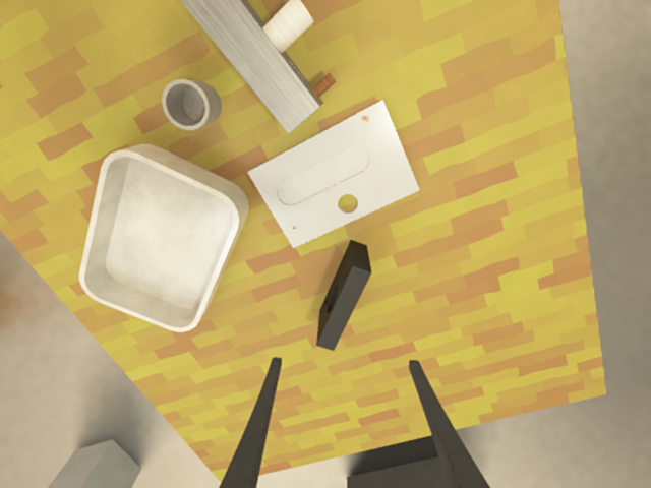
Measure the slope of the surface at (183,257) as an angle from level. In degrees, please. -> 0
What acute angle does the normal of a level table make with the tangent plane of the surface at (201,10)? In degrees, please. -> 90
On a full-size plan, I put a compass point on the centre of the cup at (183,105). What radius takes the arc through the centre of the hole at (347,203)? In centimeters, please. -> 22.3
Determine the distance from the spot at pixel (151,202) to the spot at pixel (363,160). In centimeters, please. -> 30.1
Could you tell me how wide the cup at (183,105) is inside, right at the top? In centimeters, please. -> 4.4
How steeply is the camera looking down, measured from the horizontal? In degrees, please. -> 65
